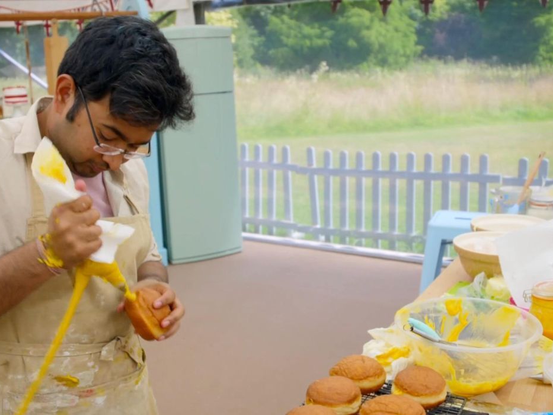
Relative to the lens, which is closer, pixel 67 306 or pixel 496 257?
pixel 67 306

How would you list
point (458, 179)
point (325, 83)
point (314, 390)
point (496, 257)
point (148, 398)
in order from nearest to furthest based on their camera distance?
point (314, 390)
point (148, 398)
point (496, 257)
point (458, 179)
point (325, 83)

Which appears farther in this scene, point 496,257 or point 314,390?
point 496,257

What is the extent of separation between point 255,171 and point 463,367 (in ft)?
16.1

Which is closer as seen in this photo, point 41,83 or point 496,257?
point 496,257

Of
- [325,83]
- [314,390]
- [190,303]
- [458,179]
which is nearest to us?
[314,390]

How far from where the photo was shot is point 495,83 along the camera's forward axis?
544 cm

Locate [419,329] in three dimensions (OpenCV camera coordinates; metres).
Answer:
(0.33, 0.28, 1.52)

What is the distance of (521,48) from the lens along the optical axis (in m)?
5.16

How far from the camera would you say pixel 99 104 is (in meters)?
1.35

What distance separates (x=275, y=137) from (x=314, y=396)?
19.0 ft

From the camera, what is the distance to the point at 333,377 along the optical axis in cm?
142

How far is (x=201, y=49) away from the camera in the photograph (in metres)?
5.10

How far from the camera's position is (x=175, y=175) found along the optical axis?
5225mm

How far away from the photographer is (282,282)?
16.2 ft

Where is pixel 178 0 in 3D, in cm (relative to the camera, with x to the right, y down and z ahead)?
(-82, -173, 555)

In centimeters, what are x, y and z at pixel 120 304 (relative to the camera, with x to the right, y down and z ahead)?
(-37, 23, 157)

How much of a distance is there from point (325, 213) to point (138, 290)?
14.8 feet

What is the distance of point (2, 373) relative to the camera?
148cm

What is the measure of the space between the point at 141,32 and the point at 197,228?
13.3 feet

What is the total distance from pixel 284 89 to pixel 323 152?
0.88 m

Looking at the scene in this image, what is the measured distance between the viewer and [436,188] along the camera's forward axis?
19.6 ft

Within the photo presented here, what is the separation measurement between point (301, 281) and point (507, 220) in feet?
8.24
